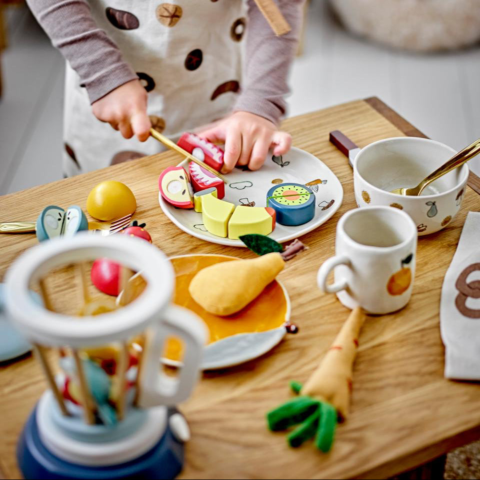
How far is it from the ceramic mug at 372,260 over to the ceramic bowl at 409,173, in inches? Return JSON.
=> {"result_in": 8.5}
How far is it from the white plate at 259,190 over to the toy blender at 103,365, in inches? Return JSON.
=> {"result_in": 13.2}
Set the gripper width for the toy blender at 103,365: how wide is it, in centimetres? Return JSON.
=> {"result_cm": 12.1}
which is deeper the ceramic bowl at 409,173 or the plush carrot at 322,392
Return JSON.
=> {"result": "ceramic bowl"}
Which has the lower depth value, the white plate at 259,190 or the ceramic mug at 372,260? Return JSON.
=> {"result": "ceramic mug"}
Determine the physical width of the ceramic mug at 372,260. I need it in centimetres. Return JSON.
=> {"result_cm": 7.4}
